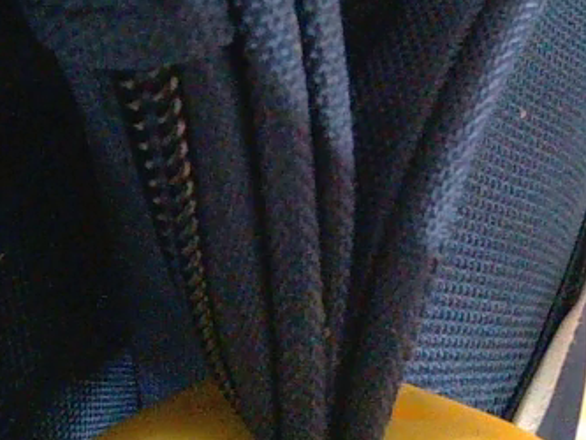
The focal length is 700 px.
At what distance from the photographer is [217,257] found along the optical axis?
0.072 m

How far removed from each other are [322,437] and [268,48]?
4.1 cm

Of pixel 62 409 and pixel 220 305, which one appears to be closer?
pixel 220 305

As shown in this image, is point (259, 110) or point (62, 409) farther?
point (62, 409)

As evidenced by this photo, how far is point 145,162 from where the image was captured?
69mm

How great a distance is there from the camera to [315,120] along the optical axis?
0.070 metres

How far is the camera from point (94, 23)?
60mm

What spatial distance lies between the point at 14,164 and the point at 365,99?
4.6cm

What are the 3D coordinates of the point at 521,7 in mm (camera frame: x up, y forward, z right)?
(27, 86, 29)

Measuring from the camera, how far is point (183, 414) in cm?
8.0

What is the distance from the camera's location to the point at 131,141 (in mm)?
68

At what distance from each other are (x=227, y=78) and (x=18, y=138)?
0.040 metres

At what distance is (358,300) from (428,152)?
0.060 feet

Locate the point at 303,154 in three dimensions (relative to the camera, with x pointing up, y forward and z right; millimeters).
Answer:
(7, 68, 1)

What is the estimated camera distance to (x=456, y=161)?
0.079 meters

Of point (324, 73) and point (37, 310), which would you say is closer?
point (324, 73)

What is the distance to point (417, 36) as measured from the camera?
3.34 inches

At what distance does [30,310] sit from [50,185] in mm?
17

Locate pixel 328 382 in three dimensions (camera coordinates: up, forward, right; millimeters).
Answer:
(-17, 75, 4)

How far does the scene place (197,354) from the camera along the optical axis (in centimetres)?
8.5

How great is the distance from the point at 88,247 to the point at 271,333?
3.8 centimetres
